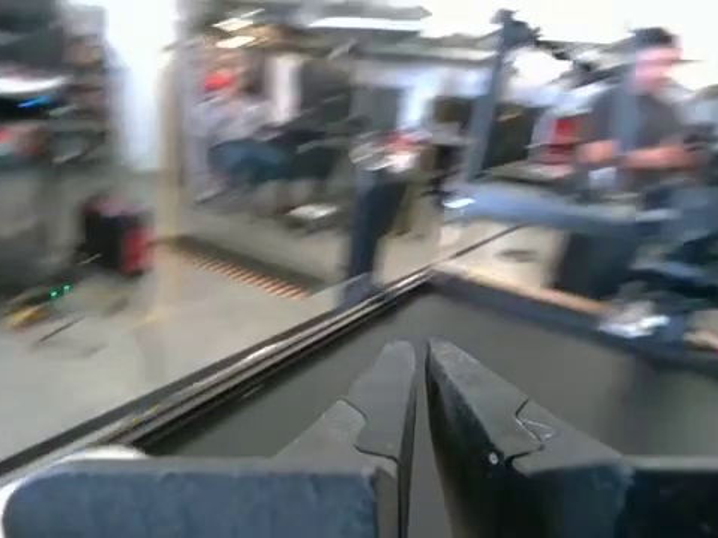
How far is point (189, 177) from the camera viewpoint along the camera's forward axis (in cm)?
443.9

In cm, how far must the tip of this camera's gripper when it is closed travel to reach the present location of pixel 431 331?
54.6

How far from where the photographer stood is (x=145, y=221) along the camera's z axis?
2999 mm

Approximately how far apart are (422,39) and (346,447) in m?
4.232

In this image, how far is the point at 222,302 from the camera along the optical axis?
2.869m

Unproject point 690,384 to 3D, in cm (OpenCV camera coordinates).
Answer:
(41.1, 14.4, 57.9)

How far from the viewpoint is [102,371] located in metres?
2.040

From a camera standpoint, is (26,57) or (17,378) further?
(26,57)

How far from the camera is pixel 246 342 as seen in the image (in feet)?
7.961

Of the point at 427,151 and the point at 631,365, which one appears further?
the point at 427,151

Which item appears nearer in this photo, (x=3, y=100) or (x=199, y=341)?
(x=199, y=341)

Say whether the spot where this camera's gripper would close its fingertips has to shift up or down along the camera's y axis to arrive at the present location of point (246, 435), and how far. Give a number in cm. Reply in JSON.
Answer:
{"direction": "down", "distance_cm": 11.6}

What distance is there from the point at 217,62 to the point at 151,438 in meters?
4.305

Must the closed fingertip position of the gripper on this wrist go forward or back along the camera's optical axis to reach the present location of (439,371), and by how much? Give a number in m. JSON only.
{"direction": "back", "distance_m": 0.022}

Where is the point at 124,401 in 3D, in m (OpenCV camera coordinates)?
(-0.890, 0.505, 1.864)

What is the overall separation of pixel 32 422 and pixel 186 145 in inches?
123.42

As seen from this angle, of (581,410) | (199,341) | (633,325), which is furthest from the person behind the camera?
(199,341)

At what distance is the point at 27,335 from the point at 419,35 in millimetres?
3341

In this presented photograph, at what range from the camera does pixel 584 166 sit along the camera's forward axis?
45.16 inches

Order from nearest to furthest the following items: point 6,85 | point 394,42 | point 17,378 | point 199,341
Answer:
point 17,378
point 199,341
point 6,85
point 394,42

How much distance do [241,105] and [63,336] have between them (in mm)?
2603

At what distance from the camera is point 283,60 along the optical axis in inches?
159.12

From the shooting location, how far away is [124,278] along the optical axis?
3029 millimetres

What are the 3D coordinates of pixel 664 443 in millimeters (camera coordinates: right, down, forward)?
(296, 169, 452)

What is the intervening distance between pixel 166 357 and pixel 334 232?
241.7cm

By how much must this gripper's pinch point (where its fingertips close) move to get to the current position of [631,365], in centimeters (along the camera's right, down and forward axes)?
(34.3, 10.6, 50.8)

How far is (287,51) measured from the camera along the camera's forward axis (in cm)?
401.8
